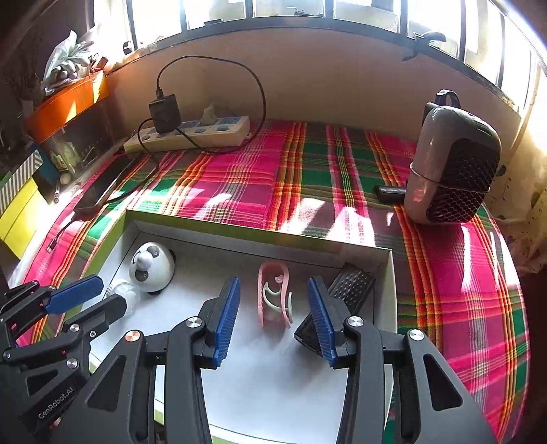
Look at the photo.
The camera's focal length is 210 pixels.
### What is the distance between the camera and pixel <149, 319> (centimetres)? Reply in plain English.
The distance between the lens and pixel <149, 319> is 13.9 centimeters.

### depth of pixel <348, 339>
Use centimetres. Reply in plain English.
Looking through the camera, pixel <348, 339> is about 7.1 centimeters away.

### From the camera, how far is pixel <149, 216> (centimetres)? Reply in plain English.
The camera sees pixel <149, 216> at a depth of 17.1 centimeters.

